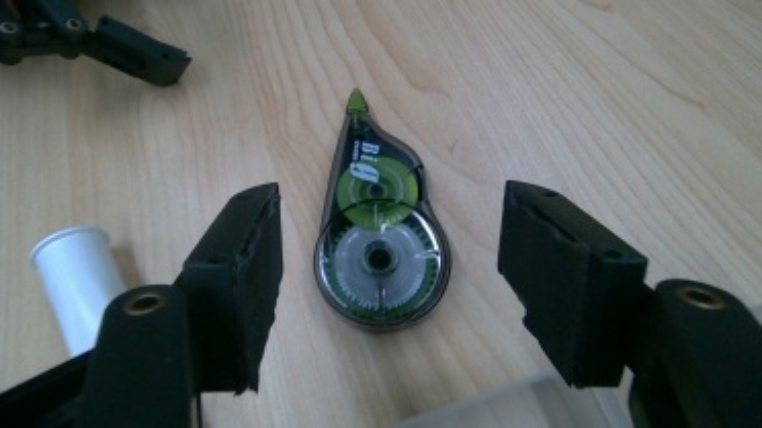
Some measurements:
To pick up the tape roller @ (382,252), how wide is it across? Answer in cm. 4.2 cm
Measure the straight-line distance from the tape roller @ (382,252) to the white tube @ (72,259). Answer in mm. 110 mm
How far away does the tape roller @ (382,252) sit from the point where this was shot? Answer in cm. 15.9 cm
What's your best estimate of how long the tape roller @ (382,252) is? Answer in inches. 2.8 in
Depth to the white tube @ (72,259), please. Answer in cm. 15.8 cm
